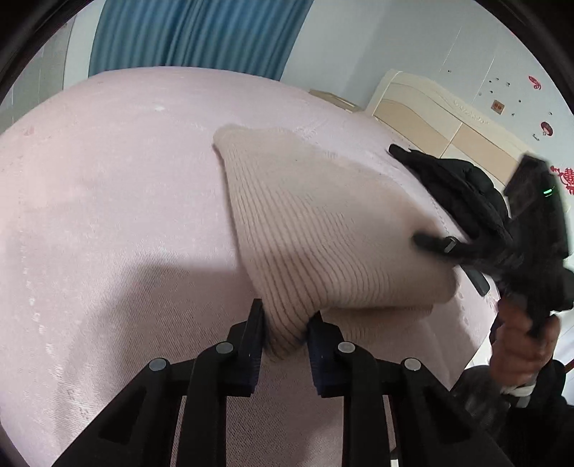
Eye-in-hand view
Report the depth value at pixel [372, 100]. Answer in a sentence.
In camera coordinates, pixel [372, 100] has a depth of 1518 millimetres.

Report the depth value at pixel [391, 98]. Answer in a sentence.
In camera coordinates, pixel [391, 98] has a depth of 1340 millimetres.

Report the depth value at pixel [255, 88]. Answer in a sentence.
In camera coordinates, pixel [255, 88] has a depth of 763 millimetres.

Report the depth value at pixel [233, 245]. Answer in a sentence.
In camera coordinates, pixel [233, 245] has a depth of 178 millimetres.

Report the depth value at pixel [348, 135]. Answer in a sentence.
In camera coordinates, pixel [348, 135] has a depth of 640 millimetres.

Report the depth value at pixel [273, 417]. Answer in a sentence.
In camera coordinates, pixel [273, 417] has a depth of 104 millimetres.

